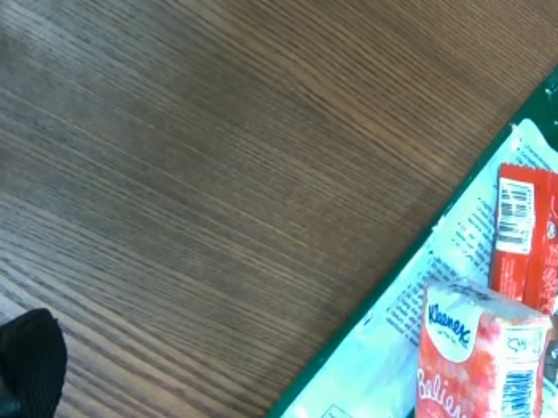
[request] To spot the package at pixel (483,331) near the beginning of an edge-to-edge sweep of the photo, should the sweep begin at the right or left edge?
[reply] Right
[request] Do you disagree or agree: the gripper isn't to the left of the red packet at pixel (530,214) in the wrist camera image.
[reply] Disagree
[request] Suppose the right side of the image were blacked out. Would the package be hidden?
[reply] Yes
